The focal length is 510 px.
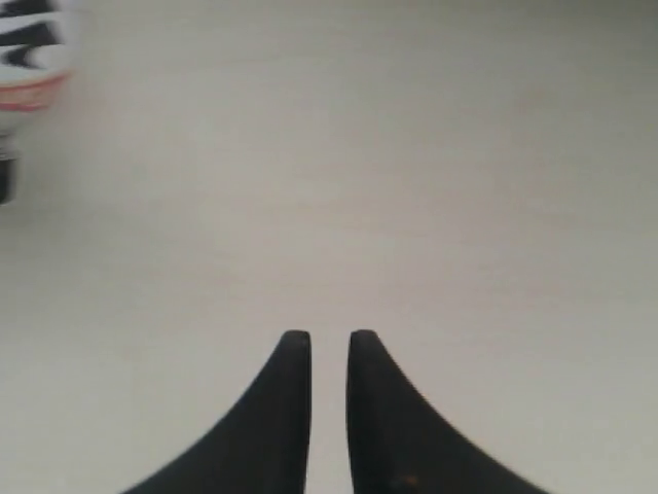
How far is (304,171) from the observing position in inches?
7.85

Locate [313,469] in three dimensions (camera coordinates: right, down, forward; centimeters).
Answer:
(-0.6, 10.9, 22.8)

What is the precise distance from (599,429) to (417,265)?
0.101m

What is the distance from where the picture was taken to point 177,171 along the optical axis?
20.6 cm

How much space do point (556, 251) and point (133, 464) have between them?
211 mm

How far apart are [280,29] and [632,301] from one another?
16.9 centimetres

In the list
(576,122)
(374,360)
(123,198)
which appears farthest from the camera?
(123,198)

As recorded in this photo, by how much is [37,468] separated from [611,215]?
280 millimetres

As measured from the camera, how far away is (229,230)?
209mm

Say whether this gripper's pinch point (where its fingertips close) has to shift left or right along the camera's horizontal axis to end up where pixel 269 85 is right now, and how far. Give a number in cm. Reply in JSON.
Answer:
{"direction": "left", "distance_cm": 2.3}

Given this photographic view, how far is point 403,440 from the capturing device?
7.4 centimetres

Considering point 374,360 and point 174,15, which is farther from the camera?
point 174,15

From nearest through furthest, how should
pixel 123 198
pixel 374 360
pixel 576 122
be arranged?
pixel 374 360, pixel 576 122, pixel 123 198

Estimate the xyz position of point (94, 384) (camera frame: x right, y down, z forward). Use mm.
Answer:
(-106, 72, 233)

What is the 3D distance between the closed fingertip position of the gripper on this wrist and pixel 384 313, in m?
0.092

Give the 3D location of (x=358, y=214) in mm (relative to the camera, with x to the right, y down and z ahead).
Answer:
(12, -5, 201)

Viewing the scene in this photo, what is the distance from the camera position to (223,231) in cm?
20.9

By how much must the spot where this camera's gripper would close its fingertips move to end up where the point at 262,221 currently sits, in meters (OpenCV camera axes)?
(-0.028, -0.036, 0.086)

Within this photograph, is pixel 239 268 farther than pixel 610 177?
Yes

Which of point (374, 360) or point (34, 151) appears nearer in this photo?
point (374, 360)

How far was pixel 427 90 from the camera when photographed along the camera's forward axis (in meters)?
0.187

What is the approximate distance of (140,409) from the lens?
0.764 ft

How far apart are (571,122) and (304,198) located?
102 millimetres

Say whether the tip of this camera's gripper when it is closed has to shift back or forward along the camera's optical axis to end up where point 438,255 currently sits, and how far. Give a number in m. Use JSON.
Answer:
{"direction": "forward", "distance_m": 0.081}

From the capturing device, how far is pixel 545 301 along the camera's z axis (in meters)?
0.201

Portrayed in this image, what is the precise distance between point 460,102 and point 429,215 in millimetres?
44

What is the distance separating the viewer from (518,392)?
210mm
